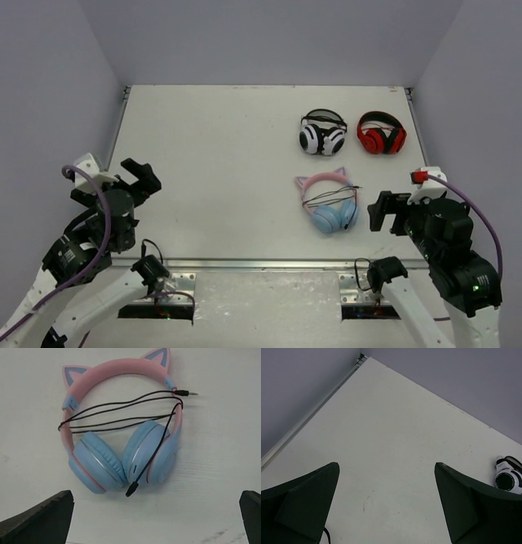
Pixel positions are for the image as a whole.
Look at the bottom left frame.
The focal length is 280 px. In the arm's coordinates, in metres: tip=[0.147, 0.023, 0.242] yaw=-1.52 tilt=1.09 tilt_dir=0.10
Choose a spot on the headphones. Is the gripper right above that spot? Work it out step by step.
Headphones: pixel (97, 463)
Going straight down, the gripper lands at: (173, 511)
Offset right in the picture ≈ -0.087 m
Offset up in the picture ≈ 0.055 m
Picture right, in the arm's axes = (cos(yaw), sin(yaw)) = (cos(-1.52), sin(-1.52)) = (0.051, -0.999)
Picture up, in the arm's axes = (-sin(yaw), cos(yaw)) = (0.999, 0.051)
Move = offset right × picture right + offset up × picture up = -0.087 × (0.051, -0.999) + 0.055 × (0.999, 0.051) = (0.051, 0.090) m
New position = tip + move = (0.147, 0.023) + (0.051, 0.090) = (0.198, 0.113) m
Distance to move = √(0.051² + 0.090²) = 0.103 m
Lined up (within 0.02 m)? 0.103 ≥ 0.02, so no
